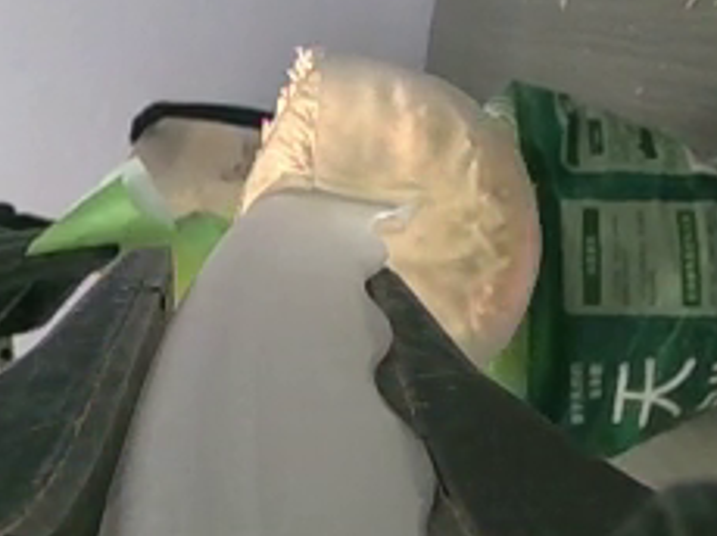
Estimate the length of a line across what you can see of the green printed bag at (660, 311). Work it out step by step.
Actual size ≈ 12.1 cm
Edge pixels: (660, 132), (660, 431)
Size in pixels = 431 - 132 = 299 px
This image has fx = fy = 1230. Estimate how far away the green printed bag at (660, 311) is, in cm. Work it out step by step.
Depth = focal length · actual size / size in pixels = 1230 · 12.1 / 299 = 49.8 cm
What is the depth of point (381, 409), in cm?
9.7
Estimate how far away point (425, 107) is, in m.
0.19
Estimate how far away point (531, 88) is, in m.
0.51
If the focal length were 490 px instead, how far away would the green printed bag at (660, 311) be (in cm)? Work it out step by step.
Depth = focal length · actual size / size in pixels = 490 · 12.1 / 299 = 19.8 cm
